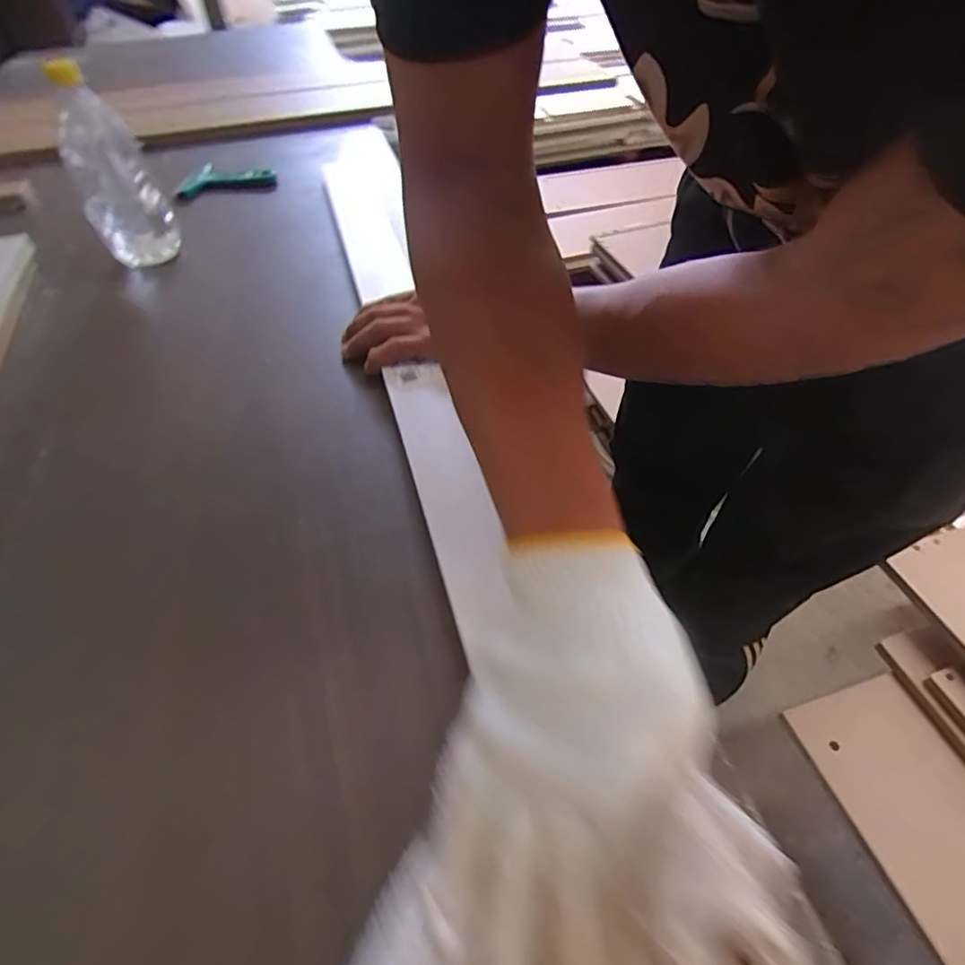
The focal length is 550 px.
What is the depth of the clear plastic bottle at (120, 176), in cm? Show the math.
Edge pixels: (48, 60), (159, 266)
Physical size: about 27.1 cm
Size in the image = sqrt((159 - 48)^2 + (266 - 60)^2) = 234 px
Distance from the camera = focal length * physical size / size in the image = 550 * 27.1 / 234 = 63.7 cm
